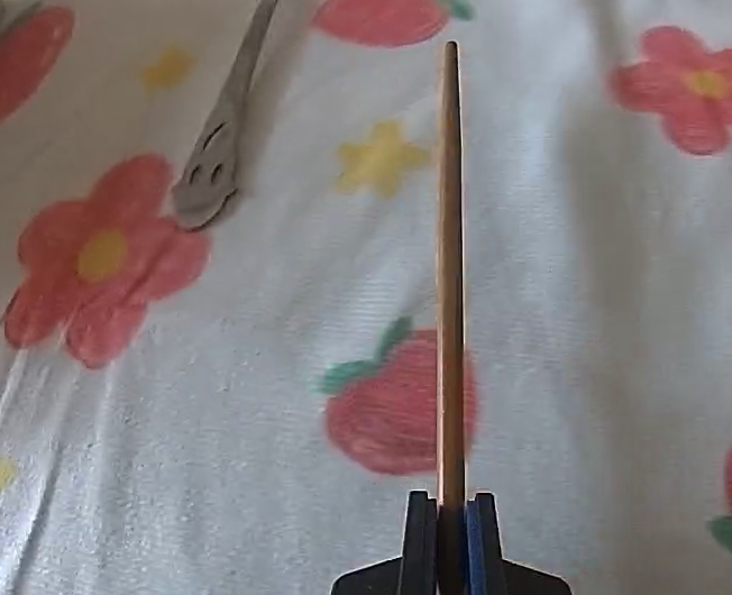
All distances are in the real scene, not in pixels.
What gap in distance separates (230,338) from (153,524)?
0.157ft

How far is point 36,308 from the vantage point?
18.3 centimetres

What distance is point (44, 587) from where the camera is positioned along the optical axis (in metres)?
0.142

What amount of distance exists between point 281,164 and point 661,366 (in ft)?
0.373

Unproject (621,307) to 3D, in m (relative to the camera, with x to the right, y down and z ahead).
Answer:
(0.058, 0.002, 0.150)

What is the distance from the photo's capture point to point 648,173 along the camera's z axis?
0.549 ft

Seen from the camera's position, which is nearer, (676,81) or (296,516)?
(296,516)

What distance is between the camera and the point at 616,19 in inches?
7.87

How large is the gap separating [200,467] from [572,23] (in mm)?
170

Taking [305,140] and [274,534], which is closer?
[274,534]

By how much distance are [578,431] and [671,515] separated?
0.088ft

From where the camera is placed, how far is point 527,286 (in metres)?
0.157

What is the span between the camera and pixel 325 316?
0.536 ft

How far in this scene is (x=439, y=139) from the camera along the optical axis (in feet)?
0.605

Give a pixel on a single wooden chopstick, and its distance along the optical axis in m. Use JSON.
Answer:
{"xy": [451, 264], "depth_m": 0.150}

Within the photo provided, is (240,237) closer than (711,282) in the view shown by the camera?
No

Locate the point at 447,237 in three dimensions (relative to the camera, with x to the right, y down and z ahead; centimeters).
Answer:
(1.8, -1.4, 15.4)

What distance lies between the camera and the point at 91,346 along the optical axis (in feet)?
0.566
